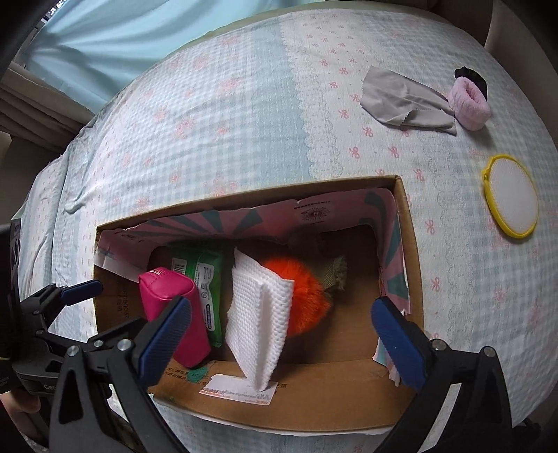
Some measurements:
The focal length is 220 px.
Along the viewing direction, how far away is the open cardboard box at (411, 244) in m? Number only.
0.107
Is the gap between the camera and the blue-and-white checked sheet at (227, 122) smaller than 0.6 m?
Yep.
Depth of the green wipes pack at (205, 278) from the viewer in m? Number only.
0.214
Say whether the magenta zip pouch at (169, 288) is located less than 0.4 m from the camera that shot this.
Yep.
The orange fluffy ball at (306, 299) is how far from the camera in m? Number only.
0.162
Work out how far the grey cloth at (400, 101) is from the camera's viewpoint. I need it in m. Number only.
0.207
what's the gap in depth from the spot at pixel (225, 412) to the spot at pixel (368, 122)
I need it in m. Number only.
0.103
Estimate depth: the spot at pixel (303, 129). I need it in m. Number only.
0.245
